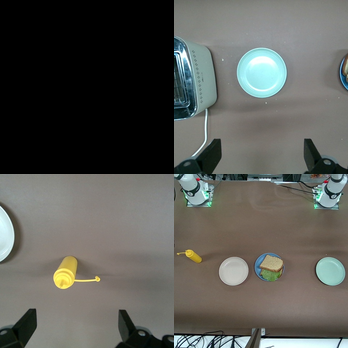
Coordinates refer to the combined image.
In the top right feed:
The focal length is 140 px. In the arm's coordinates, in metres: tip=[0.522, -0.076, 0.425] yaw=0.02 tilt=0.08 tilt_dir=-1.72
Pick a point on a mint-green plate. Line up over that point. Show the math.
Mint-green plate: pixel (261, 72)
Where the gripper would land: (270, 86)
Error right in the image ≈ -0.035 m
Error up in the image ≈ 0.059 m
Image right, in the arm's axes = (cos(yaw), sin(yaw)) = (cos(0.02), sin(0.02)) = (1.000, 0.020)
Image up, in the arm's axes = (-sin(yaw), cos(yaw)) = (-0.020, 1.000)
Move = error right × image right + error up × image up = -0.035 × (1.000, 0.020) + 0.059 × (-0.020, 1.000) = (-0.036, 0.058) m
Goal = tip + move = (0.522, -0.076) + (-0.036, 0.058) = (0.486, -0.018) m
Length of the move = √((-0.036)² + 0.058²) = 0.068 m
Already lined up (within 0.02 m)? 0.068 ≥ 0.02, so no
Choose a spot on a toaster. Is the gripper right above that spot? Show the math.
Toaster: pixel (180, 77)
Where the gripper would land: (270, 86)
Error right in the image ≈ -0.259 m
Error up in the image ≈ 0.059 m
Image right, in the arm's axes = (cos(yaw), sin(yaw)) = (cos(0.02), sin(0.02)) = (1.000, 0.020)
Image up, in the arm's axes = (-sin(yaw), cos(yaw)) = (-0.020, 1.000)
Move = error right × image right + error up × image up = -0.259 × (1.000, 0.020) + 0.059 × (-0.020, 1.000) = (-0.260, 0.054) m
Goal = tip + move = (0.522, -0.076) + (-0.260, 0.054) = (0.262, -0.022) m
Length of the move = √((-0.260)² + 0.054²) = 0.266 m
Lined up (within 0.02 m)? 0.266 ≥ 0.02, so no
